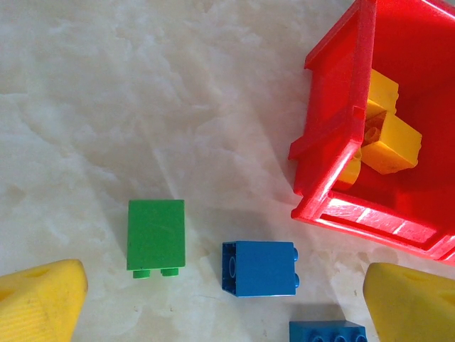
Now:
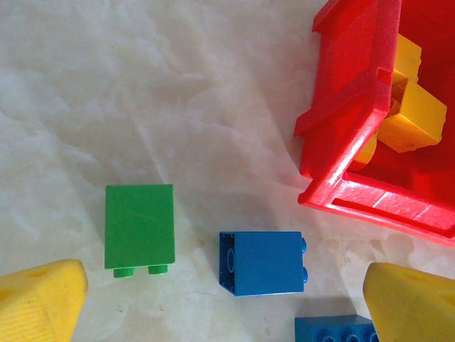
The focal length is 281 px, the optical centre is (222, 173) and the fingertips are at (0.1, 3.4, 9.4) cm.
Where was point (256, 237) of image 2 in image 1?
[254, 246]
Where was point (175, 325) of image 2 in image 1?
[182, 324]
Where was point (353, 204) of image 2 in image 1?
[339, 219]
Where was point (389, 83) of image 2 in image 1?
[363, 118]
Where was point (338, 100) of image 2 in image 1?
[323, 130]
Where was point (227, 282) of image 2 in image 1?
[229, 286]
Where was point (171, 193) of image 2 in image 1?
[183, 207]
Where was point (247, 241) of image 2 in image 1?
[246, 249]
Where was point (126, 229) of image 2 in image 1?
[144, 237]
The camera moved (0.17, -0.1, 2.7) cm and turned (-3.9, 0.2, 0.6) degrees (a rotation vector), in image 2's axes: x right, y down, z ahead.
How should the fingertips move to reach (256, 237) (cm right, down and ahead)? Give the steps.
Same point in image 1: (254, 246)
Lens distortion: small
Corrected for the turn = (254, 246) rotated by (3.9, -0.2, -0.6) degrees = (253, 226)
Disparity in y = 226 - 237 = -11 px
Pixels from centre = 226 - 173 = 53 px
Depth = (focal length * move down - pixels from centre * move ahead) / disparity = (281 * (-0.1) - 53 * 2.7) / (-11) = (-28.1 - 143.1) / (-11) = -171.2 / (-11) = 15.6 cm
Right of the camera = (x - centre x) * depth / focal length = (256 - 222) * 15.6 / 281 = 1.9 cm
Down from the camera = (y - centre y) * depth / focal length = (237 - 173) * 15.6 / 281 = 3.6 cm
From the fingertips = (right, down, depth) - fingertips = (1.9, 3.6, 15.6) - (0.1, 3.4, 9.4) = (1.8, 0.2, 6.2) cm
Between the fingers? no
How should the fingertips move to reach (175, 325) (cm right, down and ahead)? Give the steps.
Same point in image 1: (182, 324)
Lens distortion: small
Corrected for the turn = (182, 324) rotated by (3.9, -0.2, -0.6) degrees = (184, 301)
Disparity in y = 301 - 325 = -24 px
Pixels from centre = 301 - 173 = 128 px
Depth = (focal length * move down - pixels from centre * move ahead) / disparity = (281 * (-0.1) - 128 * 2.7) / (-24) = (-28.1 - 345.6) / (-24) = -373.7 / (-24) = 15.6 cm
Right of the camera = (x - centre x) * depth / focal length = (175 - 222) * 15.6 / 281 = -2.6 cm
Down from the camera = (y - centre y) * depth / focal length = (325 - 173) * 15.6 / 281 = 8.4 cm
From the fingertips = (right, down, depth) - fingertips = (-2.6, 8.4, 15.6) - (0.1, 3.4, 9.4) = (-2.7, 5.0, 6.2) cm
Between the fingers? no
